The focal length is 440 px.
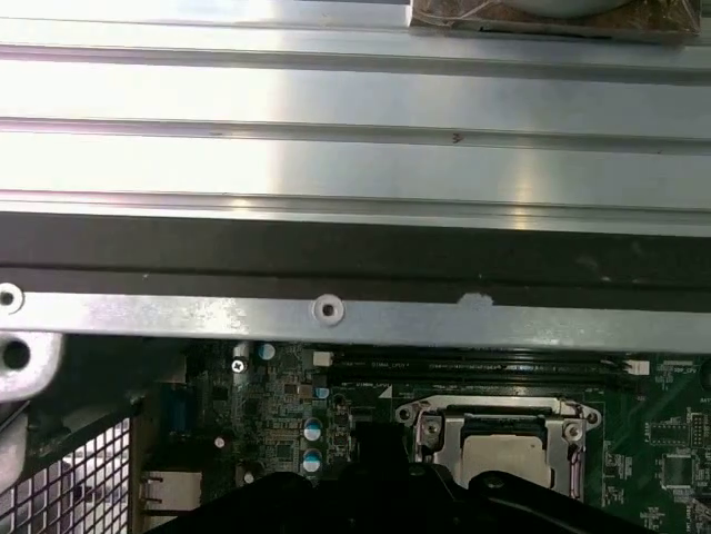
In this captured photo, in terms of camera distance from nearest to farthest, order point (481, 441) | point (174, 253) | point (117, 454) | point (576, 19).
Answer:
point (174, 253)
point (117, 454)
point (481, 441)
point (576, 19)

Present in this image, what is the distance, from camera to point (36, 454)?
92 millimetres

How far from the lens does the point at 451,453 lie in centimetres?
21.0

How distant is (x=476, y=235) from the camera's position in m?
0.07

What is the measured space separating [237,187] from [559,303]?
0.20m

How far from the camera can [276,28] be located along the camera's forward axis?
0.801ft

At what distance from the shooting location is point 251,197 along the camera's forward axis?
0.795 ft

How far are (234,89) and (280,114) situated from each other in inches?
1.13

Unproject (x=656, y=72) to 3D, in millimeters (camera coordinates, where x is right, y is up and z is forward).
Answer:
(171, 112, 246)

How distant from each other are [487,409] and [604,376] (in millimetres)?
60

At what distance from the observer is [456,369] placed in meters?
0.22

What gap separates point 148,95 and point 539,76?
0.22 m

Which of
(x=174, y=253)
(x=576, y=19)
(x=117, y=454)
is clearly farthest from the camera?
(x=576, y=19)

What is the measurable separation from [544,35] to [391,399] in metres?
0.22

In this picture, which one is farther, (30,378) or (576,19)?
(576,19)

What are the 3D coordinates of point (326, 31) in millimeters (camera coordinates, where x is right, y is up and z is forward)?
(-15, 134, 245)

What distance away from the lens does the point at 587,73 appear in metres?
0.25

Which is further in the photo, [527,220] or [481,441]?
[527,220]

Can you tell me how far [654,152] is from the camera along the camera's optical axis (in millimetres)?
245

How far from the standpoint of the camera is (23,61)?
0.24m

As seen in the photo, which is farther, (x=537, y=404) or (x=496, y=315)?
(x=537, y=404)

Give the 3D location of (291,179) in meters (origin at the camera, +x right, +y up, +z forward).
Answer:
(-0.034, 0.051, 0.242)

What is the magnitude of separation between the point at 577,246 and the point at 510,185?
0.19 metres
